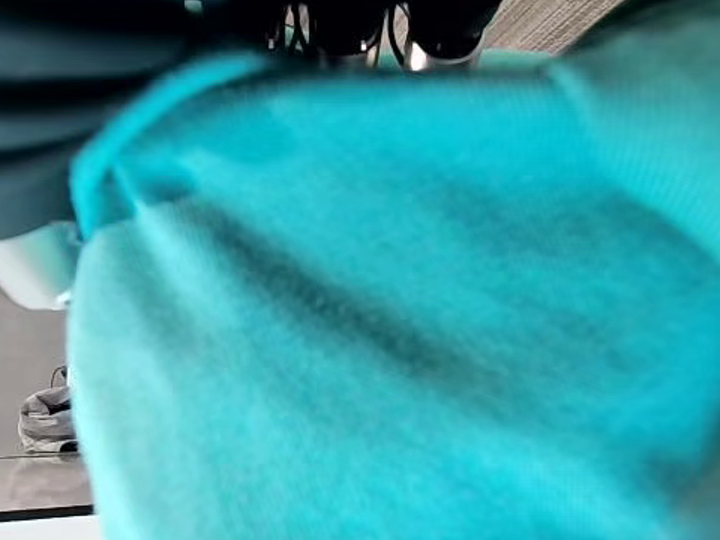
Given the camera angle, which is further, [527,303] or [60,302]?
[60,302]

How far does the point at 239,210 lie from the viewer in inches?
2.43

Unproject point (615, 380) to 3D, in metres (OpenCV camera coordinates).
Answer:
(0.032, 0.014, 0.062)

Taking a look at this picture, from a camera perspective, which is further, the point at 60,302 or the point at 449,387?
the point at 60,302

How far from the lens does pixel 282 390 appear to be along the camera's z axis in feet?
0.193

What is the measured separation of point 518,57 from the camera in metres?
0.063

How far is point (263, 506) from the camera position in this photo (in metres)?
0.059

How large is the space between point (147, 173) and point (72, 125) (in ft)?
0.041

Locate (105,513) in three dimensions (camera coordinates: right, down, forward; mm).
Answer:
(-37, 36, 62)

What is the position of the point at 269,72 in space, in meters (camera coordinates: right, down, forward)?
(-0.013, -0.027, 0.061)

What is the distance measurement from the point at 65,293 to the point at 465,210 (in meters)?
0.079

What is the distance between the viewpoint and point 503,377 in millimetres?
61

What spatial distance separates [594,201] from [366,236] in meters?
0.030

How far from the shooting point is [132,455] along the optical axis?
0.199ft

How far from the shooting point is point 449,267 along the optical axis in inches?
2.46

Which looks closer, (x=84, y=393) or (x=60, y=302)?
(x=84, y=393)

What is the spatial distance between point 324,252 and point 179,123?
2.7cm

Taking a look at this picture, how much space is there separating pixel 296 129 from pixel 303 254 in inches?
0.67

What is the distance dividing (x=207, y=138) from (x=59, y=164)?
0.082ft

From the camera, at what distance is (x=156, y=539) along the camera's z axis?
0.196ft

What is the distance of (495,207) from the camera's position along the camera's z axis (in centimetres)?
6.3
